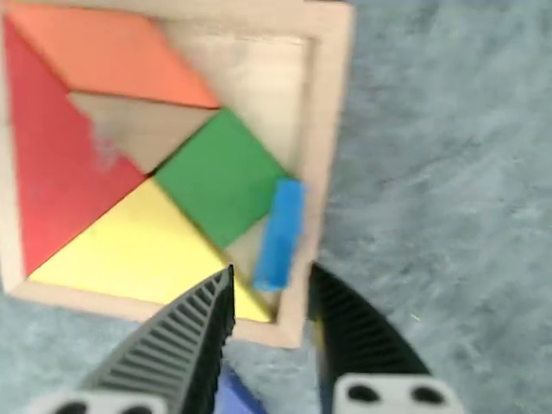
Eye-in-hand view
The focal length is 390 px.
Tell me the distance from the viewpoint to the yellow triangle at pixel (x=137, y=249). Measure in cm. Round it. 15 cm
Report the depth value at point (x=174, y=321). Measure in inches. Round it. 4 in
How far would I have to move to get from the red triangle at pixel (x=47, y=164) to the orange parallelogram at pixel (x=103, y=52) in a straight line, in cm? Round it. 5 cm
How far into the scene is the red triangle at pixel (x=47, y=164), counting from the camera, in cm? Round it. 15 cm
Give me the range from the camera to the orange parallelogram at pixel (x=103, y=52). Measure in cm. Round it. 13 cm
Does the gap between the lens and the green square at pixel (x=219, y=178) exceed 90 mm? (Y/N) Y
